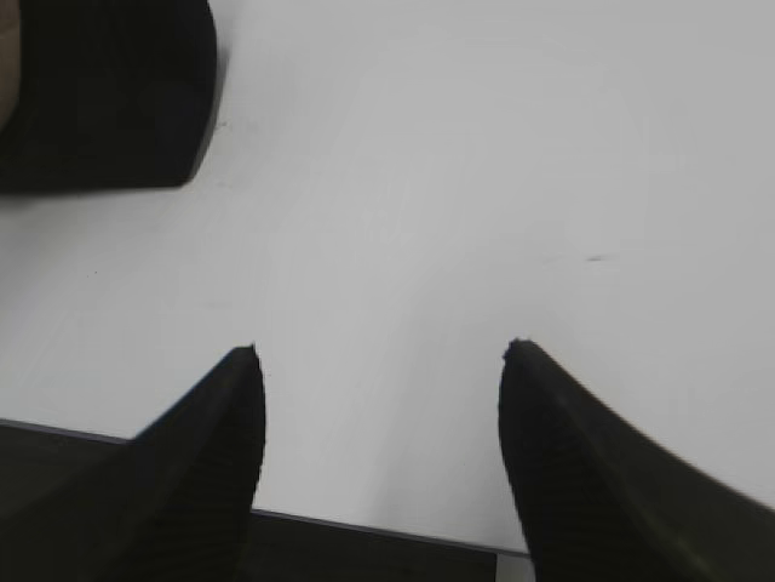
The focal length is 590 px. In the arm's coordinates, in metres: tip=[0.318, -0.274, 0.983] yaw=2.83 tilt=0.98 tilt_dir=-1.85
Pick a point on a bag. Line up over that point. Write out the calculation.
Bag: pixel (103, 85)
Where the gripper would land: (396, 539)
Offset right in the picture ≈ -0.170 m
Offset up in the picture ≈ 0.246 m
Picture right, in the arm's axes = (cos(yaw), sin(yaw)) = (cos(2.83), sin(2.83)) = (-0.952, 0.307)
Picture up, in the arm's axes = (-sin(yaw), cos(yaw)) = (-0.307, -0.952)
Move = offset right * picture right + offset up * picture up = -0.170 * (-0.952, 0.307) + 0.246 * (-0.307, -0.952) = (0.086, -0.286) m
Target = tip + move = (0.318, -0.274) + (0.086, -0.286) = (0.404, -0.560) m
Distance to move = sqrt(0.086^2 + (-0.286)^2) = 0.299 m
Lined up before moving (within 0.02 m)? 0.299 >= 0.02, so no
